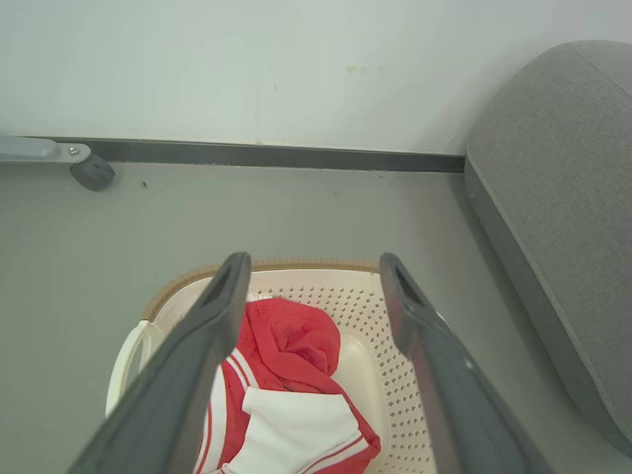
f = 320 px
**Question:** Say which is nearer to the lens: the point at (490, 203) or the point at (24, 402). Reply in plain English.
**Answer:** Comparing the point at (490, 203) with the point at (24, 402), the nearer to the camera is the point at (24, 402).

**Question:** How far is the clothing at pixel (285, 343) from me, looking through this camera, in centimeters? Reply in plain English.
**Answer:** From where the picture was taken, the clothing at pixel (285, 343) is about 38.4 cm away.

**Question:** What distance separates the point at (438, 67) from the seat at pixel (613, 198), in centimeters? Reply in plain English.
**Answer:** The vector from the point at (438, 67) to the seat at pixel (613, 198) has a length of 32.8 cm.

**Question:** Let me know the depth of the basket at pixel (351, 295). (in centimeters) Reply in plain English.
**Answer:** The basket at pixel (351, 295) has a depth from the camera of 40.9 cm.

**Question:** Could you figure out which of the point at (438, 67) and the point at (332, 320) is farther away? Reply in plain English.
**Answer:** Of the point at (438, 67) and the point at (332, 320), the more distant from the viewpoint is the point at (438, 67).

